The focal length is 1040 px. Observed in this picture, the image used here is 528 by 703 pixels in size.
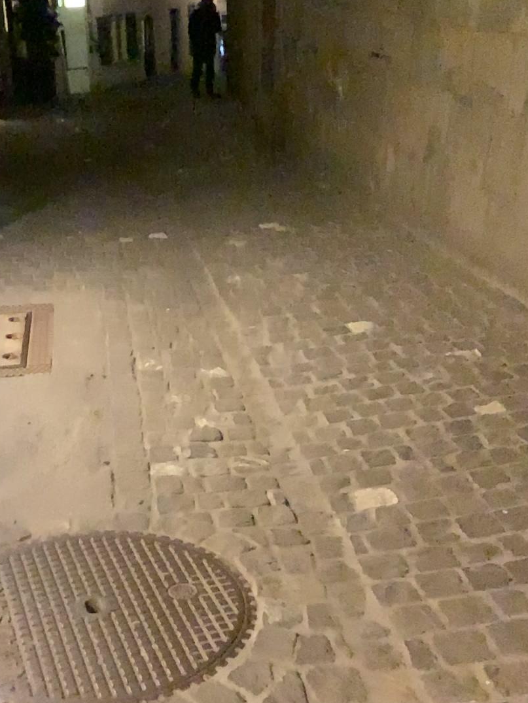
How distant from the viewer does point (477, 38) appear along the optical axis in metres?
4.70

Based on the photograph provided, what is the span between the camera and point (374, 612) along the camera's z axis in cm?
228

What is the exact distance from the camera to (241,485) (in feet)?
9.39

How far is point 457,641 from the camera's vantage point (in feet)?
7.10

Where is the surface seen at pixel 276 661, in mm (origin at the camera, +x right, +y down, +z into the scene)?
(25, 640, 2115)

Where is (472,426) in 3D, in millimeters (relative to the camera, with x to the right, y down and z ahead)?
(629, 227, 3162)

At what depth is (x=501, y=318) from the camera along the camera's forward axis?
161 inches

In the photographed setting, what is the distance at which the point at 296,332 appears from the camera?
13.2 ft

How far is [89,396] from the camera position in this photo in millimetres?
3454

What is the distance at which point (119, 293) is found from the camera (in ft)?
14.8

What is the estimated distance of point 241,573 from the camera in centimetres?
244

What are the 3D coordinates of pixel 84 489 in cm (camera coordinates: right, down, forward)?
(-49, 38, 283)
